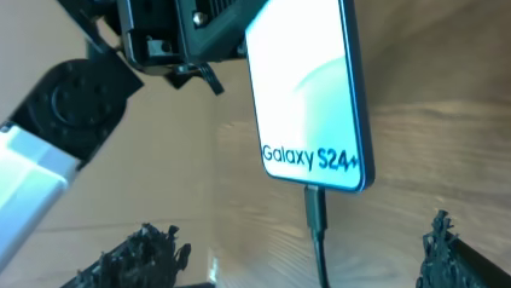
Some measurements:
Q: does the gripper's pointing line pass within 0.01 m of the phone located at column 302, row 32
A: no
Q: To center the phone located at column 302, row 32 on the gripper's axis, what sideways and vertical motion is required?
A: left: 0.001 m, up: 0.028 m
